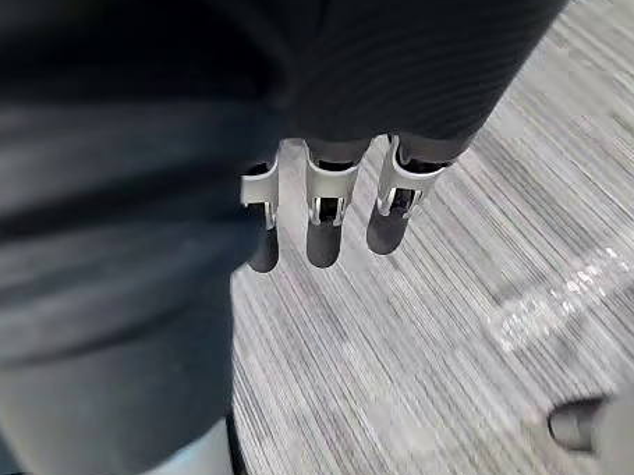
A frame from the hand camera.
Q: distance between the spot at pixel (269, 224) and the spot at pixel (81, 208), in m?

0.076 m.

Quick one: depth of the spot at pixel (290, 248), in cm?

70.6 cm.

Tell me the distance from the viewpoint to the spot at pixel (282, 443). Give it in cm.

59.2 cm.

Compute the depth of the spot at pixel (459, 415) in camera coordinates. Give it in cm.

51.9 cm.

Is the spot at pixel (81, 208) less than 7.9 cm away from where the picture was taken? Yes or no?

Yes.

